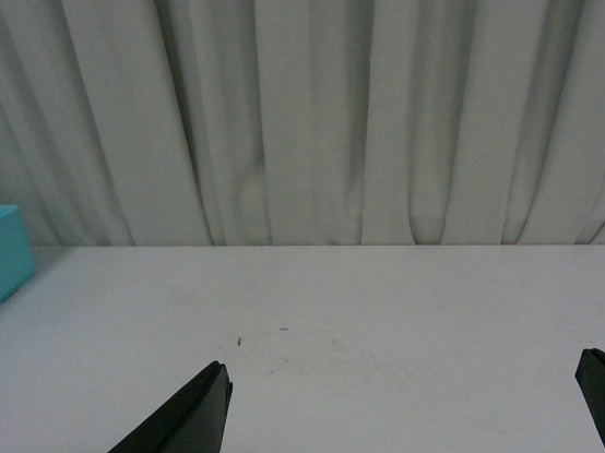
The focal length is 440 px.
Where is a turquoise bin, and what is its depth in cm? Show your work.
Position in the image: (12, 252)
Edges: (18, 207), (18, 288)
Apparent size = 288 - 207 = 81 px
Physical size ≈ 11.0 cm
Depth = focal length · physical size / apparent size = 440 · 11.0 / 81 = 59.8 cm
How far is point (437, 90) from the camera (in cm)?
55.0
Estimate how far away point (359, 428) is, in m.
0.402
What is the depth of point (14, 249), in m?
0.585
